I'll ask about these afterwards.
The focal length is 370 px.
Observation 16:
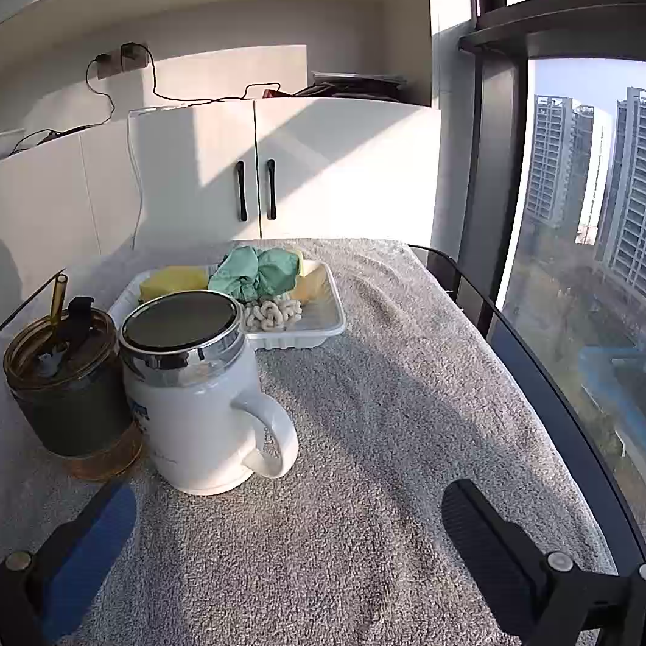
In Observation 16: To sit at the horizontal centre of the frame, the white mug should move right.
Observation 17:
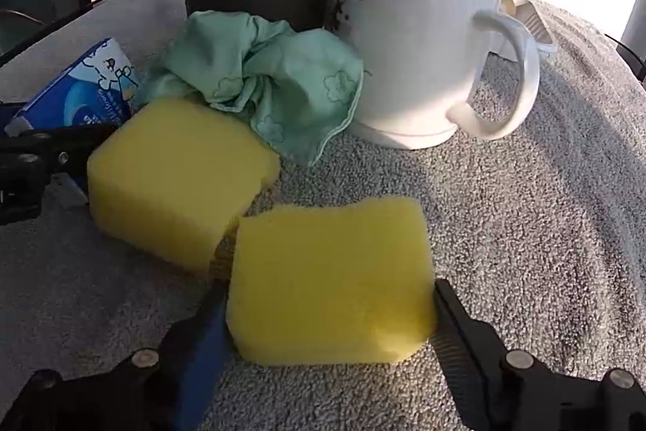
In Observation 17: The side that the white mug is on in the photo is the right.
